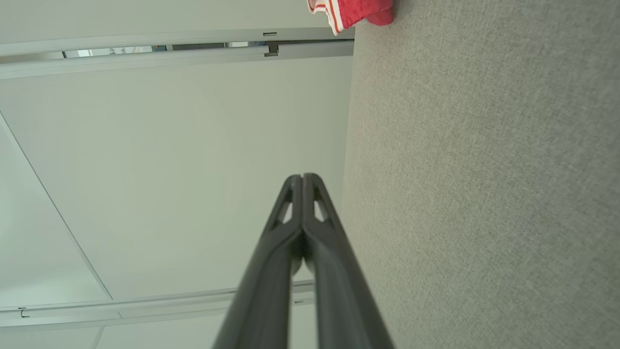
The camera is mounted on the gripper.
Question: what is distance of the spot at column 607, row 207 to the camera
[m] Format: JSON
Answer: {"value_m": 0.131}

Question: what is distance of the spot at column 175, row 9 to the camera
[m] Format: JSON
Answer: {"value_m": 0.622}

Question: what is distance of the spot at column 539, row 137 to the camera
[m] Format: JSON
Answer: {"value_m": 0.154}

Question: what is distance of the spot at column 488, row 90 to the camera
[m] Format: JSON
Answer: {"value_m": 0.181}

